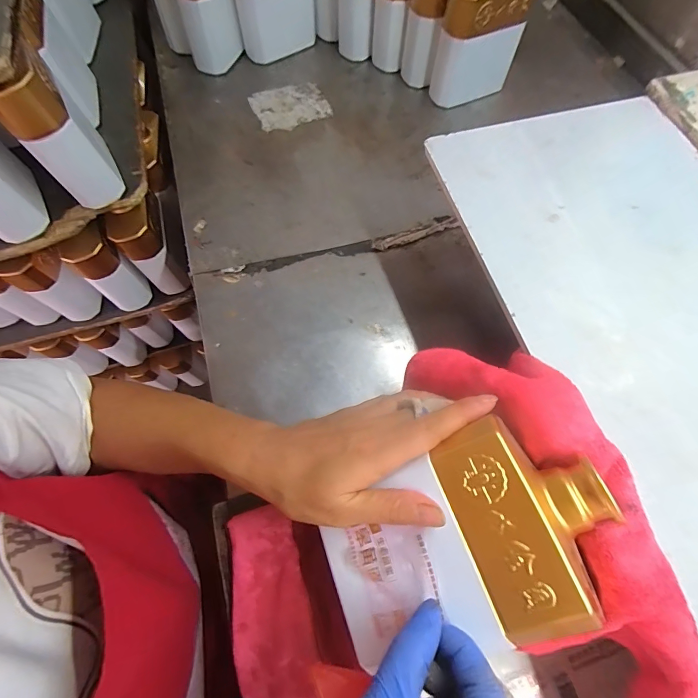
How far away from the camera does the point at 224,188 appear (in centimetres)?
48.8

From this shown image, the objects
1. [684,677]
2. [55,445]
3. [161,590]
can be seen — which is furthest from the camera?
[55,445]

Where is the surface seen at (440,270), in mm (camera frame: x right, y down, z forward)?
(108, -92, 449)

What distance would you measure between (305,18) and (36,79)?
1.248ft

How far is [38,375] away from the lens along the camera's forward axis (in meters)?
0.29

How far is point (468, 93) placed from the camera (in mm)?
532

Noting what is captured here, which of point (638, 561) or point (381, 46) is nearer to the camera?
point (638, 561)

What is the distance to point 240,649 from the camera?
0.26 meters

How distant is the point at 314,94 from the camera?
553mm

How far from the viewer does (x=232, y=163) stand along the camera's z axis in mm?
503

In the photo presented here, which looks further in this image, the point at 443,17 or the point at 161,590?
the point at 443,17

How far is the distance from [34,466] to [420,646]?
27.5 cm

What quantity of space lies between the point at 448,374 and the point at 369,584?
0.487 ft

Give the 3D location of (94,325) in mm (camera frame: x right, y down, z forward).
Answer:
(-403, -37, 605)

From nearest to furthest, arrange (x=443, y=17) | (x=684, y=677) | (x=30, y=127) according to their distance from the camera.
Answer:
(x=684, y=677) < (x=30, y=127) < (x=443, y=17)

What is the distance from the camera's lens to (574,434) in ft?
0.72

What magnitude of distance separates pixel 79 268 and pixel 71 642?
43.0 centimetres

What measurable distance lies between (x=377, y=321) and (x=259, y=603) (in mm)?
270

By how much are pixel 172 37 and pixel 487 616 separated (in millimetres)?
772

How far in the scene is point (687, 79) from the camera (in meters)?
0.37

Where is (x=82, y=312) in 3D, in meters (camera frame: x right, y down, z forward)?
(-0.413, -0.056, 0.591)

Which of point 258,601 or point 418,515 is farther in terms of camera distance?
point 258,601

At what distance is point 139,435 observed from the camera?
0.29 meters
